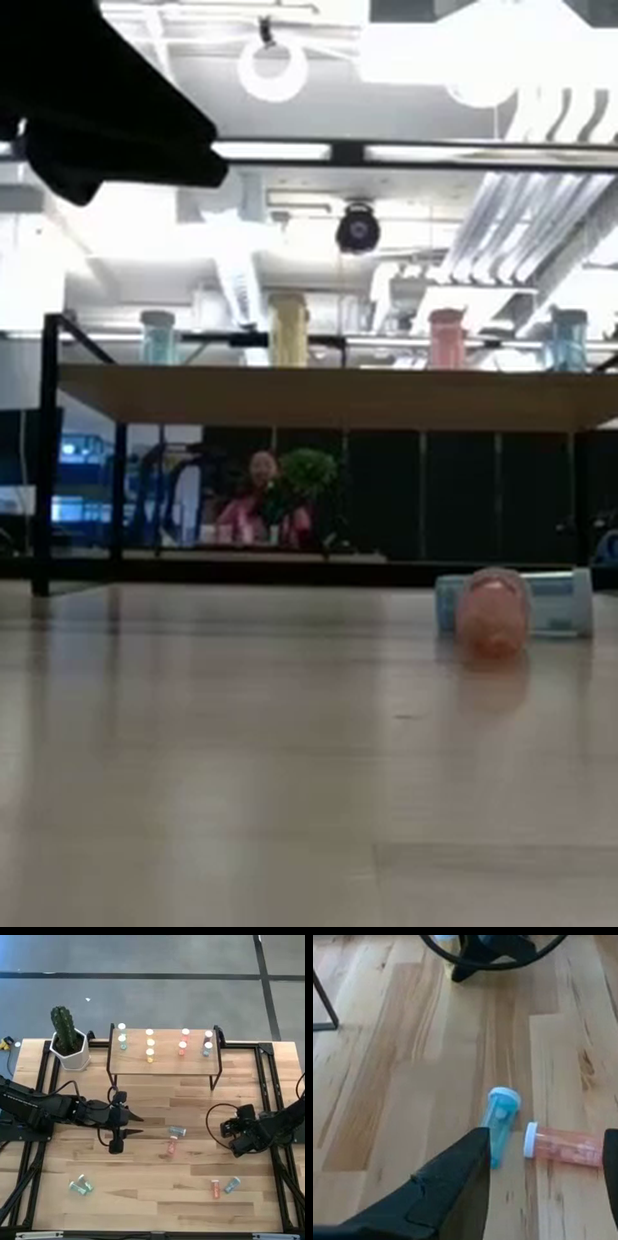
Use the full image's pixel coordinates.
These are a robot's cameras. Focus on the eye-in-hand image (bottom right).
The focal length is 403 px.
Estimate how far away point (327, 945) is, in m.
0.544
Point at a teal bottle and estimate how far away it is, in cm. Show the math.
Pixel: (504, 1115)
Edge pixels: (481, 1123), (511, 1130)
Span in pixels = √((511 - 481)² + (1130 - 1123)²) = 31 px
Physical span ≈ 2.5 cm
Depth = focal length × physical span / span in pixels = 403 × 2.5 / 31 = 32.5 cm
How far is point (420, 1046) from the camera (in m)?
0.402
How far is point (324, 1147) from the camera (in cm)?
33.0
